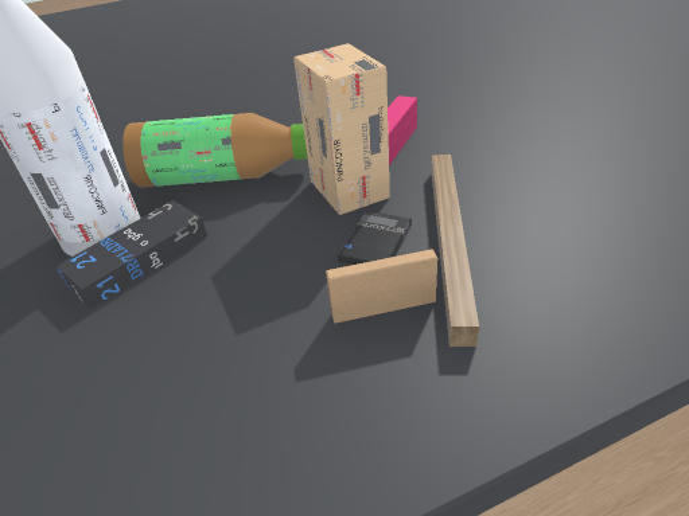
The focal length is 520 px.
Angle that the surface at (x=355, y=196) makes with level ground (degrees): 90
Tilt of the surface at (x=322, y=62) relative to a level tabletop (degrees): 0
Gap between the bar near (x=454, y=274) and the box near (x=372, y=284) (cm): 0.6
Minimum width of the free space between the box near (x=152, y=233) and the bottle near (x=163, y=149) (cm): 3.5
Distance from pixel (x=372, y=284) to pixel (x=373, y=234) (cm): 7.6
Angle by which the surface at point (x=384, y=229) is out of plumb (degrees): 90
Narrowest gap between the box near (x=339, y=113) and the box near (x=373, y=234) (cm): 1.3
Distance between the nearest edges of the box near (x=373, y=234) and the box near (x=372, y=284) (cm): 2.7
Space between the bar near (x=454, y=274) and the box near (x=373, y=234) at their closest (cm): 1.9
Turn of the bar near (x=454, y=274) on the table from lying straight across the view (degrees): 86
